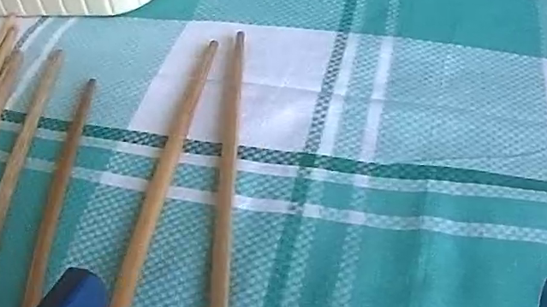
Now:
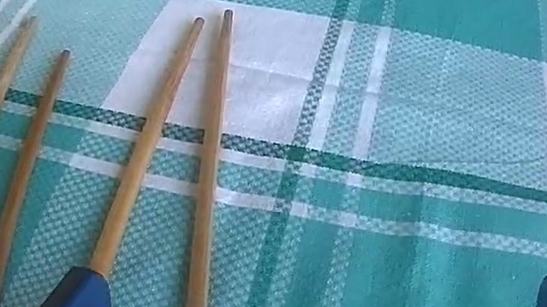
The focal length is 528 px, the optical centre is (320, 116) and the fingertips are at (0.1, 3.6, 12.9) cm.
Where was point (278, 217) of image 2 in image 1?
[292, 219]
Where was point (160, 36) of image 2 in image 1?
[178, 60]
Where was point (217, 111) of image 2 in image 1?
[233, 126]
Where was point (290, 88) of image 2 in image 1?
[300, 100]
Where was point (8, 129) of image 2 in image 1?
[43, 153]
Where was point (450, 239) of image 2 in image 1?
[454, 231]
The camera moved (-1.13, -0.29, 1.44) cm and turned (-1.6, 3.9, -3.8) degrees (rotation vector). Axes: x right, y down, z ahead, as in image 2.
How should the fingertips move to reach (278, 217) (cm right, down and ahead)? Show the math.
Match in image 1: (292, 219)
Lens distortion: small
With the camera's turn undone = (292, 219) rotated by (1.6, -3.9, 3.8) degrees = (250, 201)
Parallax in x = 250 - 278 = -28 px
Pixels from centre = 250 - 320 = -70 px
Depth = (focal length × move right - pixels from centre × move ahead) / parallax = (528 × (-1.13) - (-70) × 1.44) / (-28) = (-596.64 - (-100.8)) / (-28) = -495.84 / (-28) = 17.7 cm
Right of the camera = (x - centre x) × depth / focal length = (278 - 320) × 17.7 / 528 = -1.4 cm
Down from the camera = (y - centre y) × depth / focal length = (217 - 116) × 17.7 / 528 = 3.4 cm
Offset = (right, down, depth) - fingertips = (-1.4, 3.4, 17.7) - (0.1, 3.6, 12.9) = (-1.5, -0.2, 4.8) cm
If I closed now, would that point be between the fingertips? no
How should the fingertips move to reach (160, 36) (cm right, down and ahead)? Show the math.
Match in image 1: (178, 60)
Lens distortion: too large to triangulate
Estimated depth ≈ 22.1 cm
Right of the camera ≈ -7.0 cm
Down from the camera ≈ -3.5 cm
Offset = (right, down, depth) - fingertips = (-7.0, -3.5, 22.1) - (0.1, 3.6, 12.9) = (-7.1, -7.1, 9.2) cm
If I closed now, would that point be between the fingertips? no
